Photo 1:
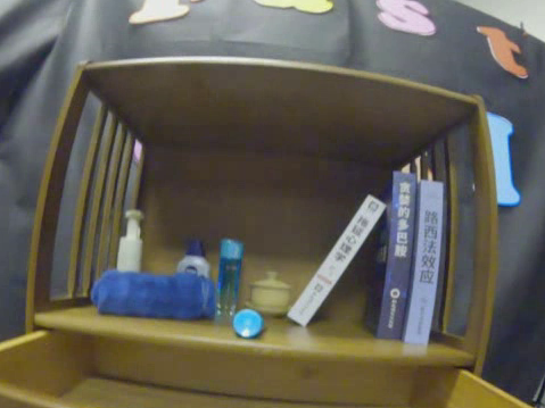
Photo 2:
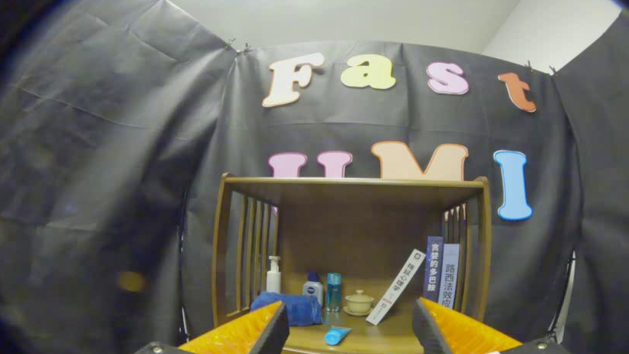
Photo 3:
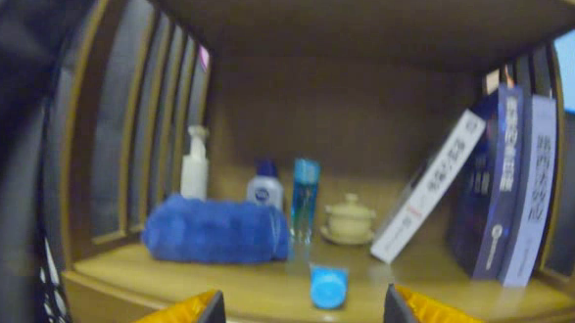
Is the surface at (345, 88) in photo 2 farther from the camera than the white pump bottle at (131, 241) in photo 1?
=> Yes.
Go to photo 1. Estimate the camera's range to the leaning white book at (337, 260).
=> 21.2 inches.
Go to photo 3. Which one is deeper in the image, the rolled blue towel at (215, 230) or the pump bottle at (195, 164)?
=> The pump bottle.
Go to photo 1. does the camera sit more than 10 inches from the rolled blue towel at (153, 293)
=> Yes.
